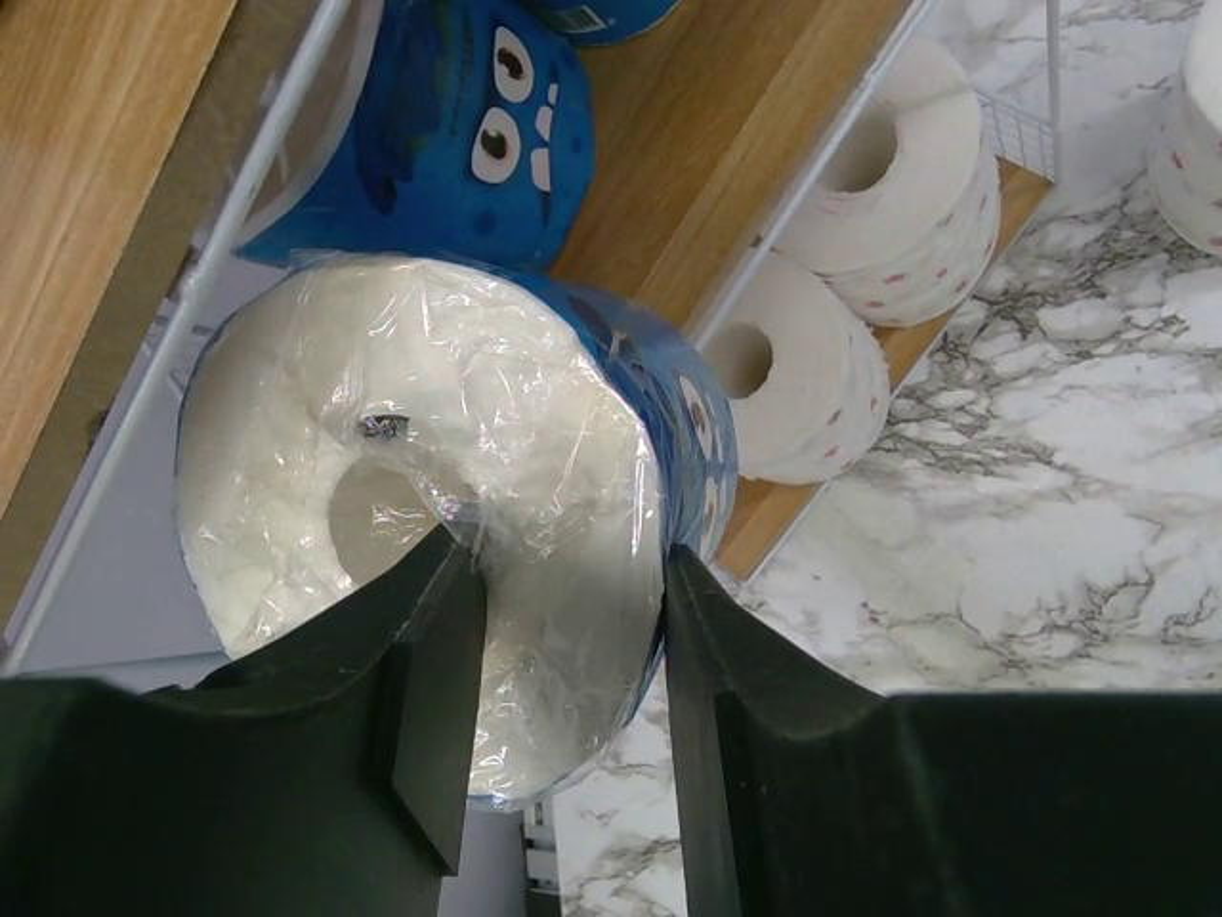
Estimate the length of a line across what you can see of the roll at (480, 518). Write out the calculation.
Actual size ≈ 9.1 cm
Edges: (193, 378), (660, 606)
Apparent size = √((660 - 193)² + (606 - 378)²) = 520 px
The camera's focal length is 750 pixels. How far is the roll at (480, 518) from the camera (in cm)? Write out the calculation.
Distance = focal length · actual size / apparent size = 750 · 9.1 / 520 = 13.1 cm
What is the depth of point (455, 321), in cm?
12.1
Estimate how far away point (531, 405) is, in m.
0.12
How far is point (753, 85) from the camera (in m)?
0.24
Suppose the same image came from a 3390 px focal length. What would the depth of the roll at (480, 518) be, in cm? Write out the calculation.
Distance = focal length · actual size / apparent size = 3390 · 9.1 / 520 = 59.3 cm
